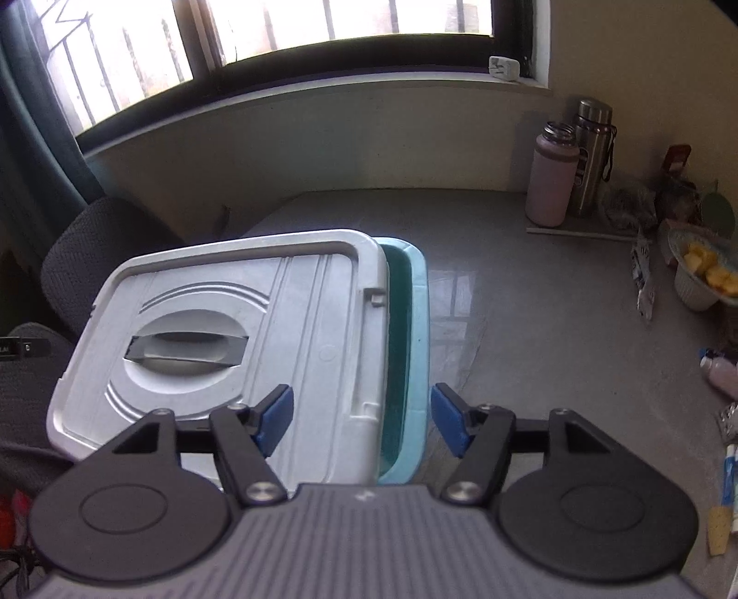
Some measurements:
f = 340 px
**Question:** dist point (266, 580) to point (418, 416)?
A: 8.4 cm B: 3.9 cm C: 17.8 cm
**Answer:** C

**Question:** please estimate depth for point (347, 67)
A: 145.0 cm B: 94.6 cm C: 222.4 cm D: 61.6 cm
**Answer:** D

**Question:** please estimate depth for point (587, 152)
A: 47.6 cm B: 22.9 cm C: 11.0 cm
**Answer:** A

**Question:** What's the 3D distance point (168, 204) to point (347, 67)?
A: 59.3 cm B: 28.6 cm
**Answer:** A

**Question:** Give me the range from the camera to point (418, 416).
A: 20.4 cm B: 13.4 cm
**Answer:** A

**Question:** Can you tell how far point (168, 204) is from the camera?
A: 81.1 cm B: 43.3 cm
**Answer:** A

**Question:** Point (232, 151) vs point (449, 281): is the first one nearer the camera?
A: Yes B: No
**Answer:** B

